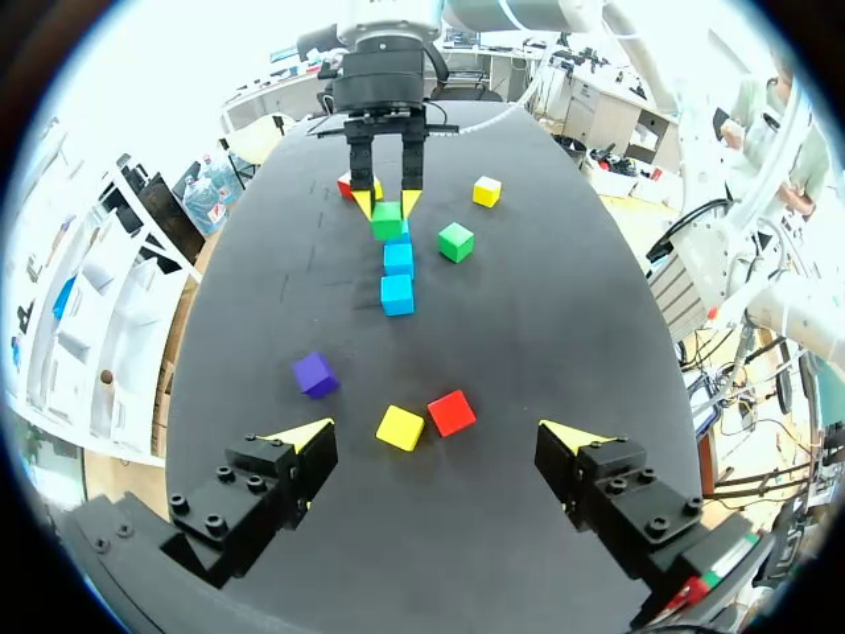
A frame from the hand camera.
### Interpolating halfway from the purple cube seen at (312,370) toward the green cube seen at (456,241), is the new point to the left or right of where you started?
Right

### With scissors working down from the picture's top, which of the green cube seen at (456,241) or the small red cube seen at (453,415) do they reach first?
The green cube

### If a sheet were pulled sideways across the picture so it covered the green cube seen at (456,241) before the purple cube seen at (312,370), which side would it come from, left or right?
Right

